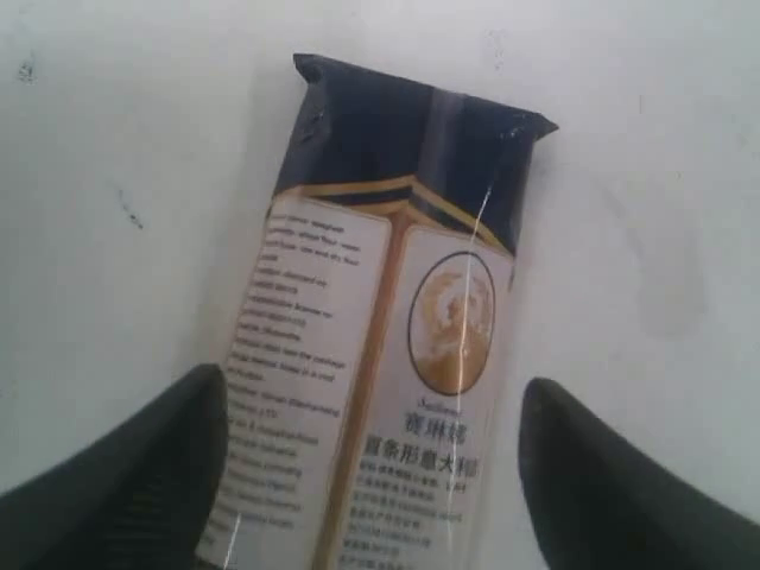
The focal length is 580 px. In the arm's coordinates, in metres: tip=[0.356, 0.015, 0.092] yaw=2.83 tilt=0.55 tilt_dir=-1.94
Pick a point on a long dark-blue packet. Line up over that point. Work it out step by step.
Long dark-blue packet: pixel (380, 322)
Spot straight below the gripper: (364, 400)
Gap right in the image ≈ 0.004 m
Gap up in the image ≈ 0.024 m
Image right, in the arm's axes = (cos(yaw), sin(yaw)) = (cos(2.83), sin(2.83)) = (-0.952, 0.307)
Image up, in the arm's axes = (-sin(yaw), cos(yaw)) = (-0.307, -0.952)
Move = gap right · image right + gap up · image up = 0.004 · (-0.952, 0.307) + 0.024 · (-0.307, -0.952) = (-0.011, -0.022) m
Goal = tip + move = (0.356, 0.015) + (-0.011, -0.022) = (0.345, -0.007) m
Length of the move = √((-0.011)² + (-0.022)²) = 0.025 m
Lined up already (within 0.02 m)? 0.025 ≥ 0.02, so no
